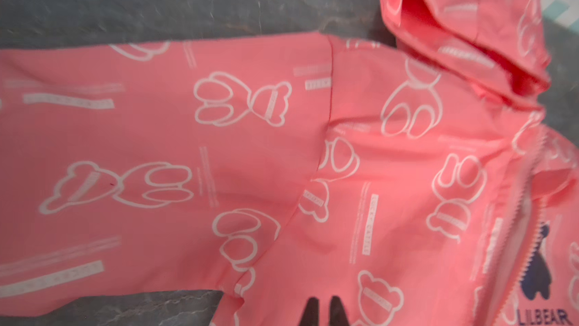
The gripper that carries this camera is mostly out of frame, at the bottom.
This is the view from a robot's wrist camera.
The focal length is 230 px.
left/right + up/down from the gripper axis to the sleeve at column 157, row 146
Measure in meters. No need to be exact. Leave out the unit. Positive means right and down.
[-0.11, -0.04]
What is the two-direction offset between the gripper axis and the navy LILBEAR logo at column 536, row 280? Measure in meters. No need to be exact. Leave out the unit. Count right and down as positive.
[+0.18, +0.07]
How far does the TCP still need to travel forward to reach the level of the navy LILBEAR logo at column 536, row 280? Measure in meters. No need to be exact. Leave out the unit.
0.08
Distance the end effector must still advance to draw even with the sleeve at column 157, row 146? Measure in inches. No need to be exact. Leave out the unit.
3
